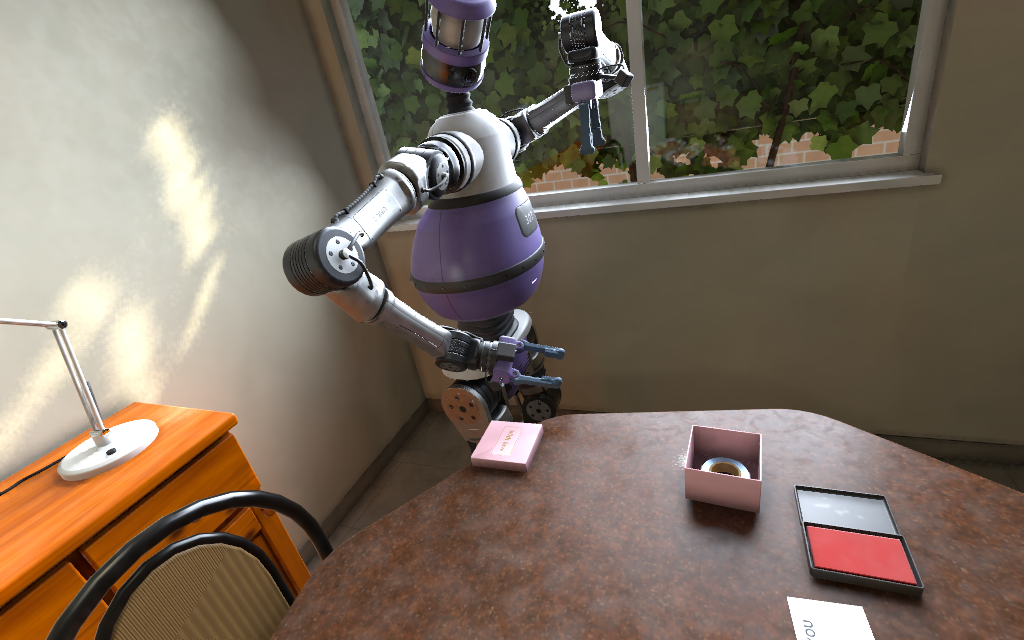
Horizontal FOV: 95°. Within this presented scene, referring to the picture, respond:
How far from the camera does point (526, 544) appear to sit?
2.260 ft

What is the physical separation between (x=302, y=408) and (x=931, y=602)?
1.675 metres

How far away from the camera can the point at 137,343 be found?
3.908 feet

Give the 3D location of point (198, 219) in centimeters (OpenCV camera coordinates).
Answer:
(-89.2, -28.6, 133.2)

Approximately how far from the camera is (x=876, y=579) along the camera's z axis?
54.3cm

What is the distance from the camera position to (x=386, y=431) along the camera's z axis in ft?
6.914

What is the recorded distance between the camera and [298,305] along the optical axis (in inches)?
65.20

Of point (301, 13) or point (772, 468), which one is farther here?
point (301, 13)

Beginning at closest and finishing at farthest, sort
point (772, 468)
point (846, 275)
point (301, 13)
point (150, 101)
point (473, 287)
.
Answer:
1. point (772, 468)
2. point (473, 287)
3. point (150, 101)
4. point (846, 275)
5. point (301, 13)

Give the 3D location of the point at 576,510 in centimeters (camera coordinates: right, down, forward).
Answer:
(10.0, 29.6, 72.8)

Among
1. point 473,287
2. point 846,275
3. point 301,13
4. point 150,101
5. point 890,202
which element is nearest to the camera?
point 473,287

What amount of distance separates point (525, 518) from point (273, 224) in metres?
1.323

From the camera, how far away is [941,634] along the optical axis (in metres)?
0.498

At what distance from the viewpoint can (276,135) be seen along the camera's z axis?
61.85 inches

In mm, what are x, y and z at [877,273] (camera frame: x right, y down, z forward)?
(1118, -142, 1432)

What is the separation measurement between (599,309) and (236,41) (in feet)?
4.885

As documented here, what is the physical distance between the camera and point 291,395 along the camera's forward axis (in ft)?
5.345

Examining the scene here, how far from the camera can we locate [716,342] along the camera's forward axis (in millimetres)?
1715

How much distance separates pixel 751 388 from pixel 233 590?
169.7 centimetres

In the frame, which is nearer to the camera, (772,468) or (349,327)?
(772,468)

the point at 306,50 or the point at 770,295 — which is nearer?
the point at 770,295

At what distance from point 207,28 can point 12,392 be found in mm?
1076

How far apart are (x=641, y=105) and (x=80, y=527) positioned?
1.687 m
